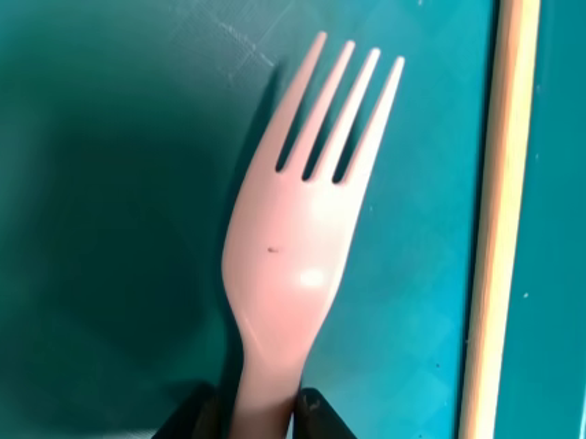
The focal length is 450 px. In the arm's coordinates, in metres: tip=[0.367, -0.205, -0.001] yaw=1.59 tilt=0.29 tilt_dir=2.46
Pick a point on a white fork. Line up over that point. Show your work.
White fork: at (294, 213)
Spot straight below the gripper: (252, 406)
Offset right in the picture ≈ 0.006 m
Offset up in the picture ≈ 0.043 m
Picture right, in the arm's axes = (cos(yaw), sin(yaw)) = (cos(1.59), sin(1.59)) = (-0.019, 1.000)
Picture up, in the arm's axes = (-sin(yaw), cos(yaw)) = (-1.000, -0.019)
Move = offset right × picture right + offset up × picture up = 0.006 × (-0.019, 1.000) + 0.043 × (-1.000, -0.019) = (-0.043, 0.005) m
New position = tip + move = (0.367, -0.205) + (-0.043, 0.005) = (0.324, -0.200) m
Length of the move = √((-0.043)² + 0.005²) = 0.043 m
Lined up already (within 0.02 m)? 0.043 ≥ 0.02, so no
